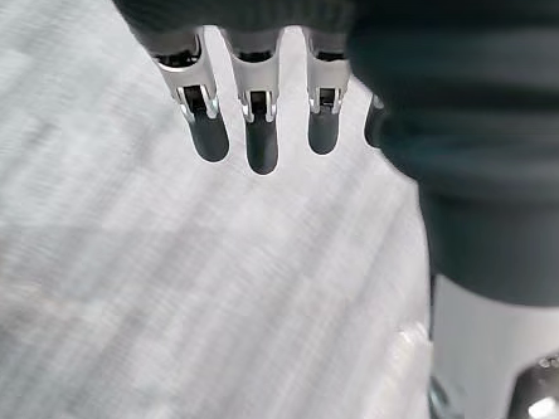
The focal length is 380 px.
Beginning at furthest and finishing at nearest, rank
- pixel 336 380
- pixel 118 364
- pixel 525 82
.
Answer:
1. pixel 336 380
2. pixel 118 364
3. pixel 525 82

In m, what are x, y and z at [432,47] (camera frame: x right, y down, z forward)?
(0.020, -0.022, 0.052)

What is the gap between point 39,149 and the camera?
1.714ft

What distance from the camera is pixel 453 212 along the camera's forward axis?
0.206 feet

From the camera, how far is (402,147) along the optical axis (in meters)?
0.062

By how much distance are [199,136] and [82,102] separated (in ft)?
1.582

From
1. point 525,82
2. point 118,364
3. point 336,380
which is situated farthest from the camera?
point 336,380

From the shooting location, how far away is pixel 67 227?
0.512 meters

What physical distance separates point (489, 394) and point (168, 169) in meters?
0.545

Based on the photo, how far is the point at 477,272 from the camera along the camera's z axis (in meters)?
0.066

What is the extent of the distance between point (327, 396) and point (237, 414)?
14.5 cm

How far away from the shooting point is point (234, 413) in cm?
53.0

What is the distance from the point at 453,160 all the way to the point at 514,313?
31mm

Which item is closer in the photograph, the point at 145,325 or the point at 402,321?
the point at 145,325

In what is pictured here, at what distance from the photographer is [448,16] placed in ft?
0.166

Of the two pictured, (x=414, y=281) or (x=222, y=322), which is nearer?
(x=222, y=322)

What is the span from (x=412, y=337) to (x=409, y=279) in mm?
100

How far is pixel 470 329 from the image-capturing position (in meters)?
0.072

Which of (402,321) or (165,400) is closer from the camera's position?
(165,400)

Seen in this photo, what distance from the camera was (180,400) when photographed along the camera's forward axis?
1.675 ft

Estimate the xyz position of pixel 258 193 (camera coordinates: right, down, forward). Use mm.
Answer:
(-33, -26, 606)

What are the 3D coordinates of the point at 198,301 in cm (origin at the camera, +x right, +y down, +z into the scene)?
(-11.8, 13.4, 54.6)

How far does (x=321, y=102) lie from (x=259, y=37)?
5.6 cm
